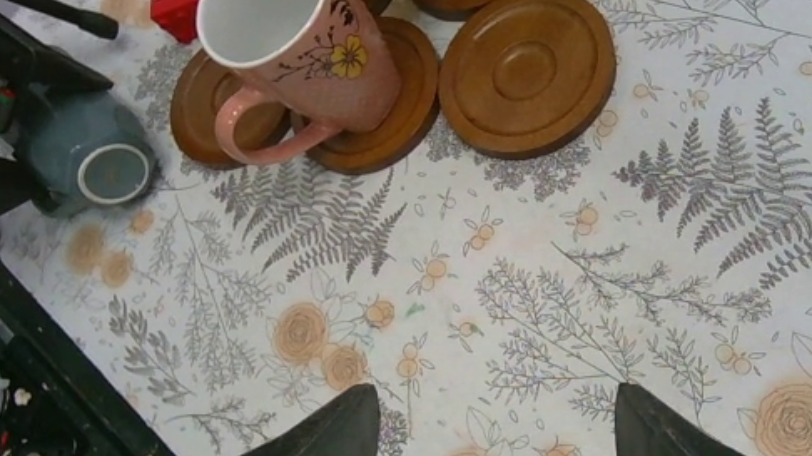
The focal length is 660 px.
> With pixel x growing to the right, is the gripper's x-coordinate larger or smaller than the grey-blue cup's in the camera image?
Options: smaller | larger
larger
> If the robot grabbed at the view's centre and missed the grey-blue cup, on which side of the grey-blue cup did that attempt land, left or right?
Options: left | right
right
